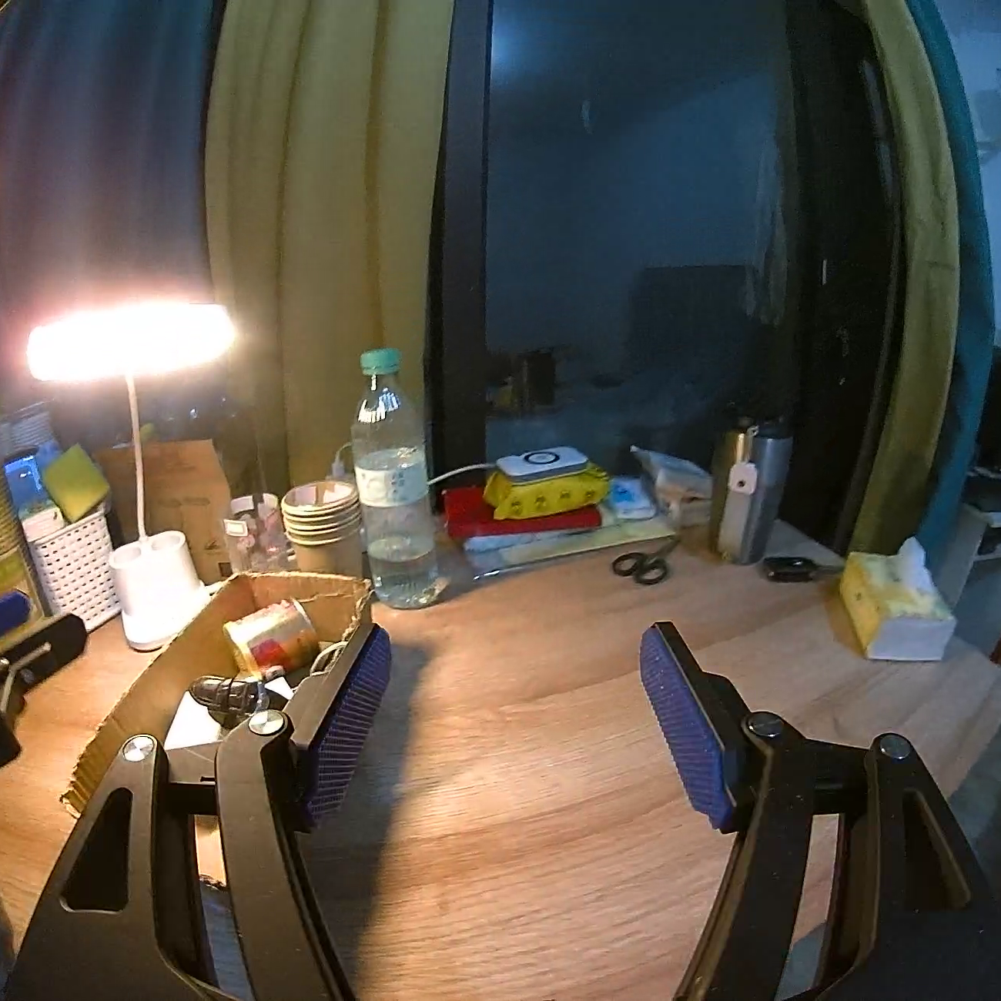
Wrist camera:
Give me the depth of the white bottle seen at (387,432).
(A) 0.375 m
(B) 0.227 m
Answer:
(A) 0.375 m
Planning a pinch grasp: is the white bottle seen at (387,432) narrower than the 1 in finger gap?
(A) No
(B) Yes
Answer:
(A) No
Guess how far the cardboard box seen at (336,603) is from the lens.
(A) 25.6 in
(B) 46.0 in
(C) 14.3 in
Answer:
(C) 14.3 in
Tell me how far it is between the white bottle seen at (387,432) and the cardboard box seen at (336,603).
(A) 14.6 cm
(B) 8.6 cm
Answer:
(A) 14.6 cm
